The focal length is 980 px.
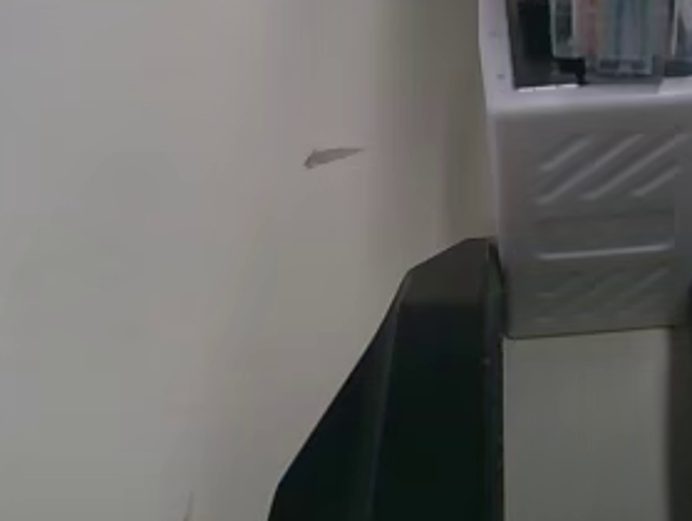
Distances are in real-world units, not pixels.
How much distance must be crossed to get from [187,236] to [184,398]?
0.02m

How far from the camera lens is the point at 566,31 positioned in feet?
0.25

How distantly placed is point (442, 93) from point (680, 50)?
0.166 ft

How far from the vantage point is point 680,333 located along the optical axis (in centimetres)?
9.8

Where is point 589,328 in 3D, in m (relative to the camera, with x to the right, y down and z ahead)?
(0.025, 0.007, 0.098)

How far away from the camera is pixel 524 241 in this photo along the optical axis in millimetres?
88

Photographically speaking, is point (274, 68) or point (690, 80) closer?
point (690, 80)

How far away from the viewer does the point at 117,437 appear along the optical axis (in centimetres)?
10.5

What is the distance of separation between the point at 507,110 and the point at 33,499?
6.1cm

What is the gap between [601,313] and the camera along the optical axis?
9.5cm

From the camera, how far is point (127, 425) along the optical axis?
10.5 cm

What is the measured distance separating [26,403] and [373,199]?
0.138 feet

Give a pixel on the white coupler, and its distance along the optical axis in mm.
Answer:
(603, 174), 81 mm

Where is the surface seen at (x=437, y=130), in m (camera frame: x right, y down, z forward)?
(0.011, -0.016, 0.120)

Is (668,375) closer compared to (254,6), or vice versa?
(668,375)

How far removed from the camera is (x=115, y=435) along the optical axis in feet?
0.34

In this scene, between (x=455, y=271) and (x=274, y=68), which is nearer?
(x=455, y=271)

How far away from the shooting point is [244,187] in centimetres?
12.0
